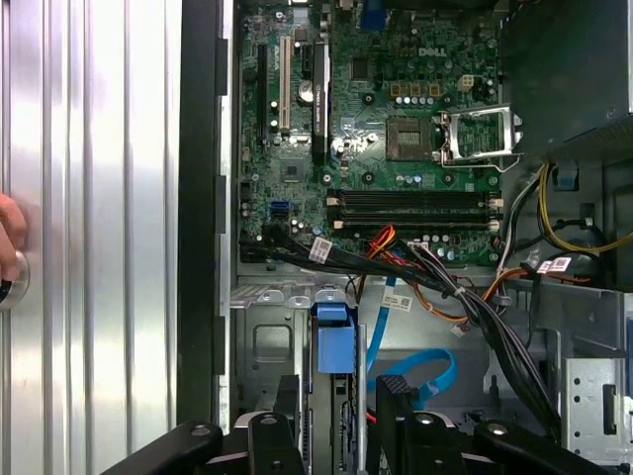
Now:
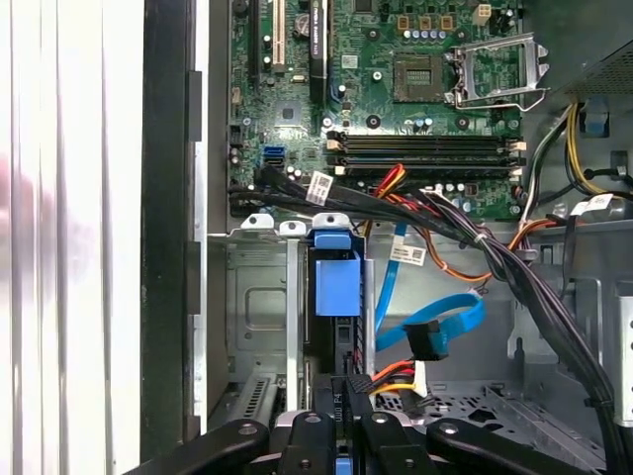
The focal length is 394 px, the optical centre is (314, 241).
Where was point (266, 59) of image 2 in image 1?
[273, 123]
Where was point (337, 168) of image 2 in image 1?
[336, 223]
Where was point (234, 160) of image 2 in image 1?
[245, 214]
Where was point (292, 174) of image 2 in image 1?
[295, 226]
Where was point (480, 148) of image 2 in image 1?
[463, 203]
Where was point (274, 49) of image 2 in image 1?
[280, 115]
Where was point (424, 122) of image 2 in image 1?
[414, 179]
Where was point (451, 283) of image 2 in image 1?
[436, 321]
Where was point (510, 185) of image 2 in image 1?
[490, 235]
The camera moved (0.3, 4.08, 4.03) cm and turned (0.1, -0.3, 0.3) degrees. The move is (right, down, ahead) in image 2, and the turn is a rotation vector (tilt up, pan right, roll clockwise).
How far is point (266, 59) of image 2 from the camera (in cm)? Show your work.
In image 1: (273, 123)
Lens distortion: small
Without the rotation = (273, 123) rotated by (-0.1, 0.3, -0.3) degrees = (274, 124)
Parallax in y = 124 - 59 = 65 px
Pixels from centre = 124 - 241 = -117 px
Depth = (focal length · move down - pixels from centre · move ahead) / parallax = (394 · 4.08 - (-117) · 4.03) / 65 = (1607.52 - (-471.51)) / 65 = 2079.03 / 65 = 32.0 cm
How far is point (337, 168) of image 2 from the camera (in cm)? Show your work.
In image 1: (336, 223)
Lens distortion: small
Without the rotation = (336, 223) rotated by (-0.1, 0.3, -0.3) degrees = (338, 224)
Parallax in y = 224 - 168 = 56 px
Pixels from centre = 224 - 241 = -17 px
Depth = (focal length · move down - pixels from centre · move ahead) / parallax = (394 · 4.08 - (-17) · 4.03) / 56 = (1607.52 - (-68.51)) / 56 = 1676.03 / 56 = 29.9 cm
